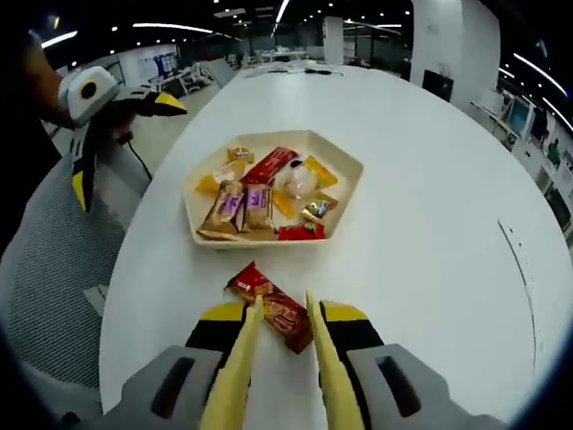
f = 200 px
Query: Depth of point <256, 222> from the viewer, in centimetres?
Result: Point <256, 222> sits about 18.2 cm away.
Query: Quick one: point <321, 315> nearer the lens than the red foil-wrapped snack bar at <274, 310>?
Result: yep
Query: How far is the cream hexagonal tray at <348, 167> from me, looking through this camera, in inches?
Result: 8.9 in or so.
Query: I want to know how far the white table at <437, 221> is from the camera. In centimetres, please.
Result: Roughly 19.3 cm.
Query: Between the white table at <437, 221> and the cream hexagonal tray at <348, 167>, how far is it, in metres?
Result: That's roughly 0.136 m.
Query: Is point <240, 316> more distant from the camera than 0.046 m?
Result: yep
